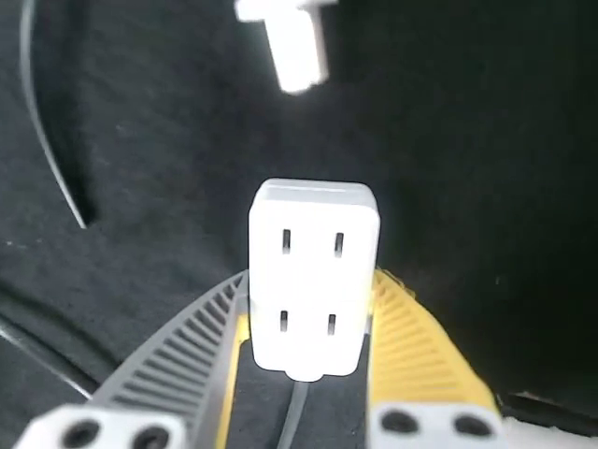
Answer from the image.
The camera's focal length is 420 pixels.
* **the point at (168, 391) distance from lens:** 82 millimetres
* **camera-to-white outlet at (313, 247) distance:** 101 millimetres
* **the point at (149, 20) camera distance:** 104 millimetres
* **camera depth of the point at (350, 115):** 110 millimetres
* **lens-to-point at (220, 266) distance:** 129 millimetres
